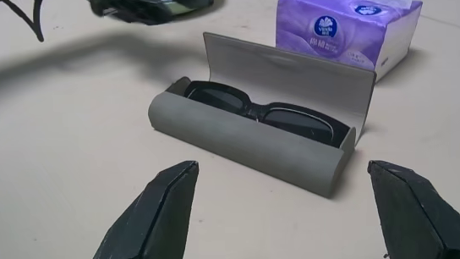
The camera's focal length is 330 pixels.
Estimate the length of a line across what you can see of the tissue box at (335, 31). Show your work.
True size ≈ 14.0 cm
Endpoints: (277, 23), (410, 42)
Apparent size = √((410 − 277)² + (42 − 23)²) = 134 px
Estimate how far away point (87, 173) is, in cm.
23.1
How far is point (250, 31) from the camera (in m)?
0.431
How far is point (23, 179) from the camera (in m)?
0.226
